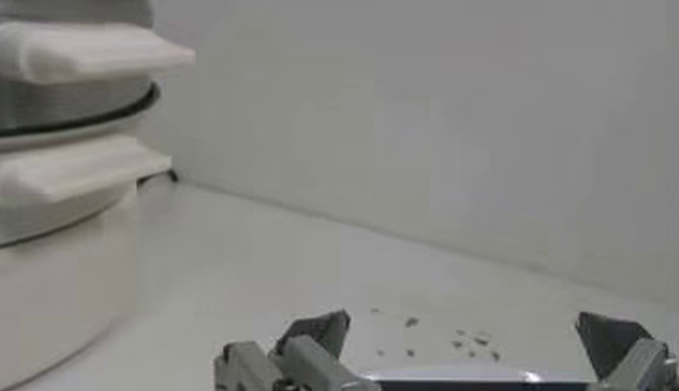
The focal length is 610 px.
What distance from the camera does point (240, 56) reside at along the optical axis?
2.092ft

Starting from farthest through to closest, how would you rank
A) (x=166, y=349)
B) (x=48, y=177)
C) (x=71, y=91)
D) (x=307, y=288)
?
(x=307, y=288) → (x=166, y=349) → (x=71, y=91) → (x=48, y=177)

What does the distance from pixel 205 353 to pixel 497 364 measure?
20.0 centimetres

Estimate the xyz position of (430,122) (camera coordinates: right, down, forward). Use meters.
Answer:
(0.090, -0.071, 0.581)

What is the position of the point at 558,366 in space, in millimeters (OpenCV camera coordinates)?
(162, 127, 431)

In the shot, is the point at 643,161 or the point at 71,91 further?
the point at 643,161

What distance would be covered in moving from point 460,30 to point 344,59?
4.69 inches

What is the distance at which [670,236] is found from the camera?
1.724 feet

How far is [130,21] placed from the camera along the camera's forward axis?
13.88 inches

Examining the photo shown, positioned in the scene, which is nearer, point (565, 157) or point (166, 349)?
point (166, 349)

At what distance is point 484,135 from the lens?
56.5 centimetres

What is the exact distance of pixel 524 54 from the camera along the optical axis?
0.529 m

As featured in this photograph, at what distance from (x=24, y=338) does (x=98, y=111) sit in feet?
0.418

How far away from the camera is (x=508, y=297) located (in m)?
0.524

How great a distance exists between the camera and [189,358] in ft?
1.346

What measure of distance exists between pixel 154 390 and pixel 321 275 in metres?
0.186

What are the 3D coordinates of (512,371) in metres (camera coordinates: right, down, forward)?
(0.122, 0.124, 0.415)

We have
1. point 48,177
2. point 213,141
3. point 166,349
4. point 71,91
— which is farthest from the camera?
point 213,141

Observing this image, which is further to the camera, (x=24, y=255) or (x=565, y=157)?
(x=565, y=157)

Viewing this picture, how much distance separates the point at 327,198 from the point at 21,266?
1.134 ft

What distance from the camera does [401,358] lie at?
0.427 meters

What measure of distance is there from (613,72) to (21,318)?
47.0 cm

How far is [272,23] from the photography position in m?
0.613
